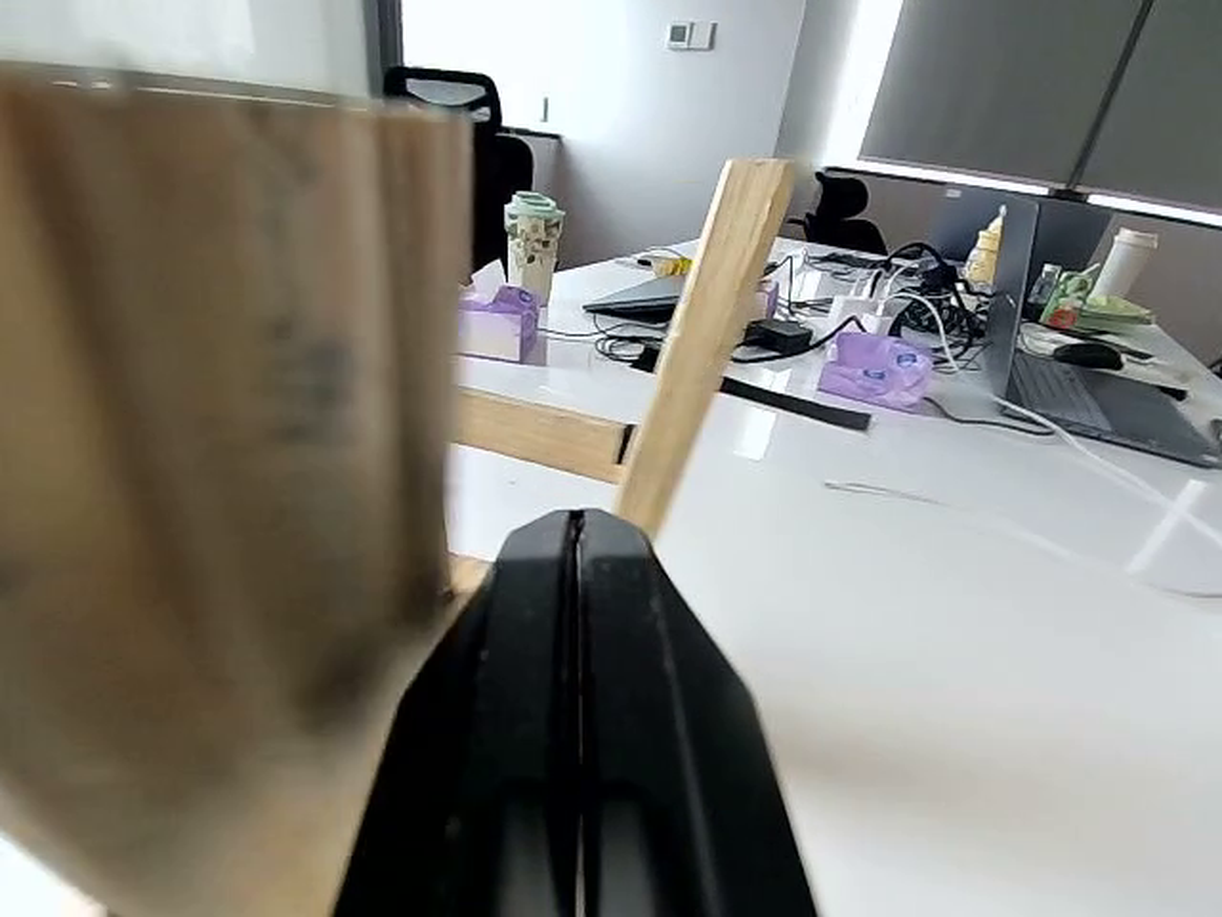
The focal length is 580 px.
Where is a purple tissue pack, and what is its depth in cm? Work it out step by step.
Position in the image: (881, 371)
Endpoints: (869, 401), (886, 336)
Size in the image = sqrt((886 - 869)**2 + (401 - 336)**2) = 67 px
Real size ~ 8.4 cm
Depth = focal length * real size / size in the image = 580 * 8.4 / 67 = 72.7 cm
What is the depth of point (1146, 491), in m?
0.596
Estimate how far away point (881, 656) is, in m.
0.353
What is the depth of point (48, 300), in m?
0.065
